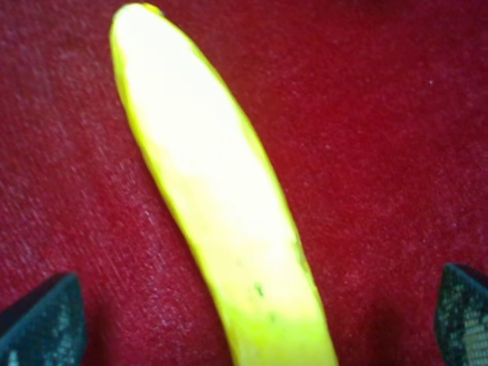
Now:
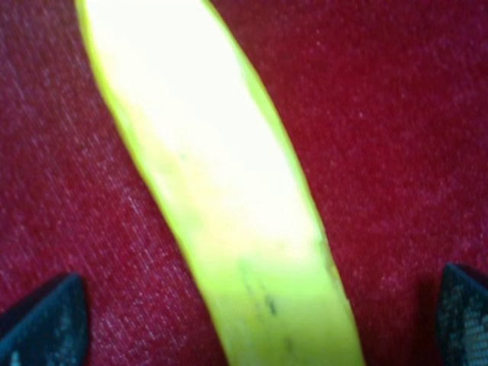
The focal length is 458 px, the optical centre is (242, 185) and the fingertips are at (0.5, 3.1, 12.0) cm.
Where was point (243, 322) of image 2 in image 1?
[238, 303]
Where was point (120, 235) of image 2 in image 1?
[139, 241]
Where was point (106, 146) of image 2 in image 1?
[129, 171]
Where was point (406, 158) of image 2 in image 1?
[363, 179]
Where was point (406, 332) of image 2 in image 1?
[366, 319]
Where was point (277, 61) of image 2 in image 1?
[262, 106]
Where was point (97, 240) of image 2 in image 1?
[121, 246]
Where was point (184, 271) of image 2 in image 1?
[189, 270]
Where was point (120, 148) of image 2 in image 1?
[141, 173]
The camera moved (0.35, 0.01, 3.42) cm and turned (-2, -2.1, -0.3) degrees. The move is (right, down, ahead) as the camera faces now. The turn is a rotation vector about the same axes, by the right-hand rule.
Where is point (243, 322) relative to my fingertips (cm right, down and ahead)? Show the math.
Same point in image 1: (238, 303)
Lens distortion: small
With the camera's turn undone = (238, 303) rotated by (2, 2.1, 0.3) degrees = (254, 286)
Parallax in y = 286 - 322 = -36 px
Pixels from centre = 286 - 185 = 101 px
Depth = (focal length * move down - pixels from centre * move ahead) / parallax = (458 * 0.01 - 101 * 3.42) / (-36) = (4.58 - 345.42) / (-36) = -340.84 / (-36) = 9.5 cm
Right of the camera = (x - centre x) * depth / focal length = (243 - 242) * 9.5 / 458 = 0.0 cm
Down from the camera = (y - centre y) * depth / focal length = (322 - 185) * 9.5 / 458 = 2.8 cm
Offset = (right, down, depth) - fingertips = (0.0, 2.8, 9.5) - (0.5, 3.1, 12.0) = (-0.5, -0.3, -2.5) cm
Would closing now pinch that exact spot? maybe
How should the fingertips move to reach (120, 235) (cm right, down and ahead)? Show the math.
Same point in image 1: (139, 241)
Lens distortion: small
With the camera's turn undone = (139, 241) rotated by (2, 2.1, 0.3) degrees = (157, 224)
Parallax in x = 157 - 120 = 37 px
Pixels from centre = 157 - 242 = -85 px
Depth = (focal length * move right - pixels from centre * move ahead) / parallax = (458 * 0.35 - (-85) * 3.42) / 37 = (160.3 - (-290.7)) / 37 = 451 / 37 = 12.2 cm
Right of the camera = (x - centre x) * depth / focal length = (120 - 242) * 12.2 / 458 = -3.2 cm
Down from the camera = (y - centre y) * depth / focal length = (235 - 185) * 12.2 / 458 = 1.3 cm
Offset = (right, down, depth) - fingertips = (-3.2, 1.3, 12.2) - (0.5, 3.1, 12.0) = (-3.7, -1.8, 0.2) cm
Would closing now pinch that exact spot? maybe
